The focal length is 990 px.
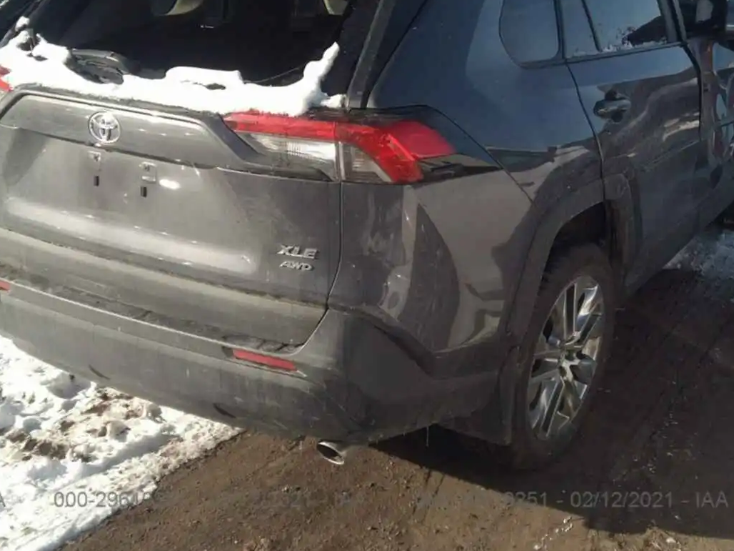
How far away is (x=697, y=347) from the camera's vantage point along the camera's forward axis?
4663mm

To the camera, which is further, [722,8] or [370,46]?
[722,8]

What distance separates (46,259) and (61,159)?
1.11 feet

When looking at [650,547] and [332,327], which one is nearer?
[332,327]

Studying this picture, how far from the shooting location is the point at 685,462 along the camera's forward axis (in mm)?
3770

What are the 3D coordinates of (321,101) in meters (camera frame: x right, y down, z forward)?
(-0.12, -0.46, 2.64)

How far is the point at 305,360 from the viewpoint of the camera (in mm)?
2737

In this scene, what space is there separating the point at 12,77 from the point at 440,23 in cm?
140

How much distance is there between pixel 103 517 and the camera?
3.50 meters

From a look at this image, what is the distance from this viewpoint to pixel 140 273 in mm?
3006

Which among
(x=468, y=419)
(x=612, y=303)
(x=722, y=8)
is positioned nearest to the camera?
(x=468, y=419)

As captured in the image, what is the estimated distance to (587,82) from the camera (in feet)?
11.3

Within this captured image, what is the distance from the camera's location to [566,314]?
3.52m

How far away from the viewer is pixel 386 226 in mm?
2657

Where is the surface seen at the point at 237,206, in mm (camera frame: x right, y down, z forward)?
(-357, -193, 2759)

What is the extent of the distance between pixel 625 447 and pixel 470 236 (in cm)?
149

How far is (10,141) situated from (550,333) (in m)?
1.92

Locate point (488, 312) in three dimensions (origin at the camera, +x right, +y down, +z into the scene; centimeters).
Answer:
(37, 11, 299)

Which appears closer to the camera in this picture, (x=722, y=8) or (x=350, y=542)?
(x=350, y=542)

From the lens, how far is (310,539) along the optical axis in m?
3.38

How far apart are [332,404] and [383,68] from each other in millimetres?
933

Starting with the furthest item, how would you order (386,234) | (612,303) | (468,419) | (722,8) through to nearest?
(722,8) → (612,303) → (468,419) → (386,234)

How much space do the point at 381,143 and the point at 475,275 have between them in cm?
54
